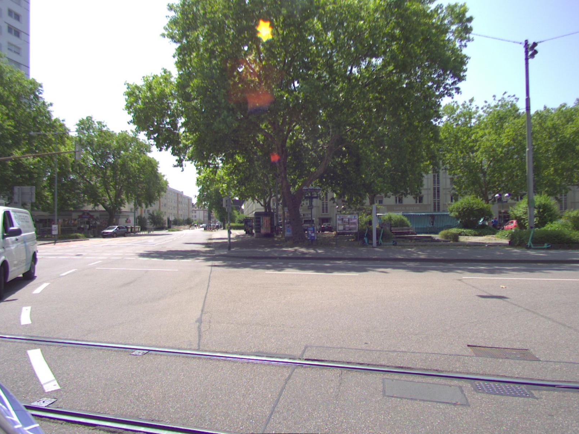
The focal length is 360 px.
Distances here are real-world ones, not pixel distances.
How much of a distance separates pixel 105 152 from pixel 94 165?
2710mm

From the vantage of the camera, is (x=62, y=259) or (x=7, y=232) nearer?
(x=7, y=232)

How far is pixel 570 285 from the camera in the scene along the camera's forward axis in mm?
8424

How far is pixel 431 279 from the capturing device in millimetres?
9813

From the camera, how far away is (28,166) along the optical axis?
35107mm

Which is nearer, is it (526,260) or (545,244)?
(526,260)

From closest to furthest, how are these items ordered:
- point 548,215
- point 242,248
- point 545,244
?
point 545,244 < point 242,248 < point 548,215

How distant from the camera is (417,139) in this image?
25671 millimetres

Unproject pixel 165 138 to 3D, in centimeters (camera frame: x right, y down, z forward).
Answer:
(-729, -449, 2122)

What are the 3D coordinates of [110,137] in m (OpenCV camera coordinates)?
(-30.17, -13.01, 60.83)

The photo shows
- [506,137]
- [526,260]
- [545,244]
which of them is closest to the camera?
[526,260]

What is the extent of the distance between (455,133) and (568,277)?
40949mm

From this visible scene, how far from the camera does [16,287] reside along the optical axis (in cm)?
847

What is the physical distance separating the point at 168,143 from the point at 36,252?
12083 millimetres

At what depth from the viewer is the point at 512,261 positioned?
1465 centimetres

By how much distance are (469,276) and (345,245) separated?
12474mm

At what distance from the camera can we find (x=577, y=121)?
43.8 meters

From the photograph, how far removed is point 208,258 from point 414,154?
16.1 m

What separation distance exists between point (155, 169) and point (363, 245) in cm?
4622

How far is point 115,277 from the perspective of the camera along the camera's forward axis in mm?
10085

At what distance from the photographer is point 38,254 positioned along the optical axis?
1059cm

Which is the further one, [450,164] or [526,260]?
[450,164]

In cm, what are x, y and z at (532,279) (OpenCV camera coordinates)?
(641, 161, 954)
